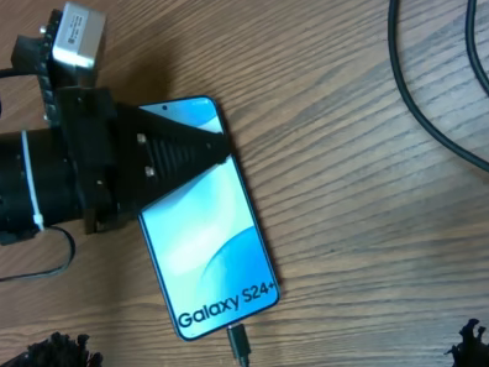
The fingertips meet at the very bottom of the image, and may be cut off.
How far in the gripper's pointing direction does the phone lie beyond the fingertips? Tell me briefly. The phone: 17.6 cm.
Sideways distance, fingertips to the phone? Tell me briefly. About 4.9 cm to the left, I think.
